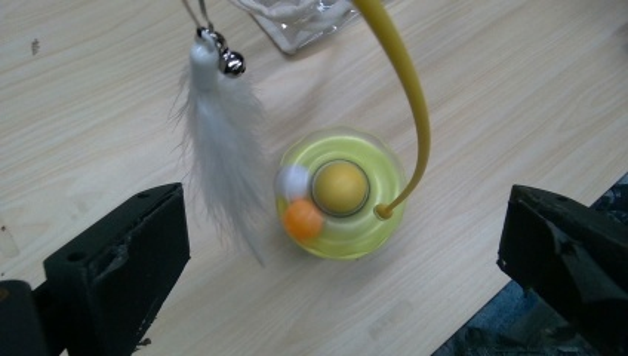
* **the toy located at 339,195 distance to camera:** 194 mm
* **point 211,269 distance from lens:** 235 mm
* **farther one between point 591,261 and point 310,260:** point 310,260
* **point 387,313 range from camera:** 239 mm
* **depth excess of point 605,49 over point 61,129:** 84 mm
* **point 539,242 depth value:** 76 mm
